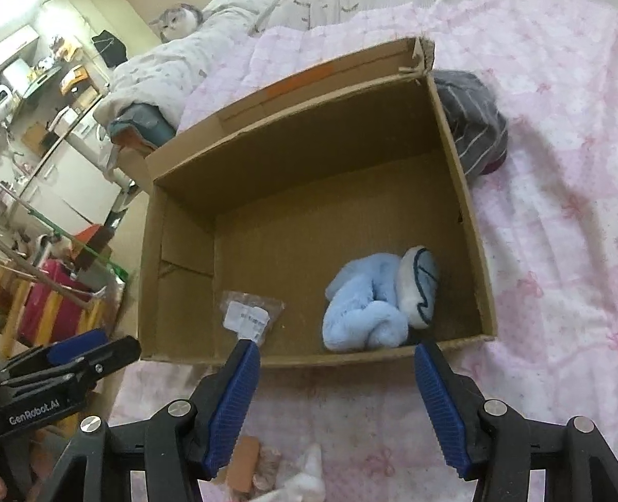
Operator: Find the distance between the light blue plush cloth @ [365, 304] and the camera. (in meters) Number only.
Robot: 0.219
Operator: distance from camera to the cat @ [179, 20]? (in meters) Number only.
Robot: 0.837
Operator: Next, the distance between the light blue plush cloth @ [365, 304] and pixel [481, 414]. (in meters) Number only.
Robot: 0.159
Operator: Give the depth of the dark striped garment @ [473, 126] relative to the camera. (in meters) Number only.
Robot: 0.255
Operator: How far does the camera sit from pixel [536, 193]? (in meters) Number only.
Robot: 0.244
